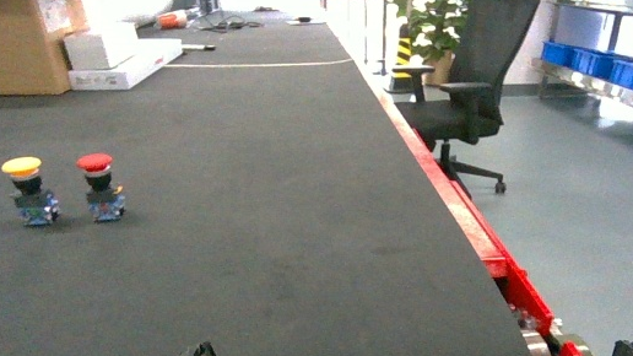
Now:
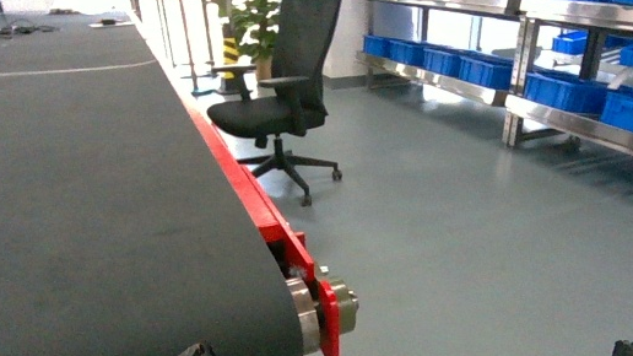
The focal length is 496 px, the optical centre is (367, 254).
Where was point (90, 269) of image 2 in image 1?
[312, 280]
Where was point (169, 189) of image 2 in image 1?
[380, 200]
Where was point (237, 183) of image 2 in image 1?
[451, 203]
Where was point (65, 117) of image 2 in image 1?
[275, 111]
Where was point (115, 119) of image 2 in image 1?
[320, 118]
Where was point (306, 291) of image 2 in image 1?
[544, 347]
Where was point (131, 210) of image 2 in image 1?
[345, 218]
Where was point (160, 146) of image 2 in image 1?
[364, 150]
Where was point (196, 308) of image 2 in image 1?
[426, 349]
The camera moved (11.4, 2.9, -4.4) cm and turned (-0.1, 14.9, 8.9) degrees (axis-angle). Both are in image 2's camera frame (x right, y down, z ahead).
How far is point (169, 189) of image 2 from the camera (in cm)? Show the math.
Same point in image 1: (380, 200)
Lens distortion: small
Without the rotation = (380, 200) rotated by (0.1, -14.9, -8.9) degrees = (240, 206)
Disparity in x = 240 - 169 = 71 px
Pixels from centre = 240 - 367 = -127 px
Depth = (focal length * move right - pixels from centre * move ahead) / disparity = (496 * 11.4 - (-127) * (-4.4)) / 71 = (5654.4 - 558.8) / 71 = 5095.6 / 71 = 71.8 cm
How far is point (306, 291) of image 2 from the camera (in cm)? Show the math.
Same point in image 1: (544, 347)
Lens distortion: small
Without the rotation = (544, 347) rotated by (0.1, -14.9, -8.9) degrees = (420, 324)
Disparity in x = 420 - 306 = 114 px
Pixels from centre = 420 - 367 = 53 px
Depth = (focal length * move right - pixels from centre * move ahead) / disparity = (496 * 11.4 - 53 * (-4.4)) / 114 = (5654.4 - (-233.2)) / 114 = 5887.6 / 114 = 51.6 cm
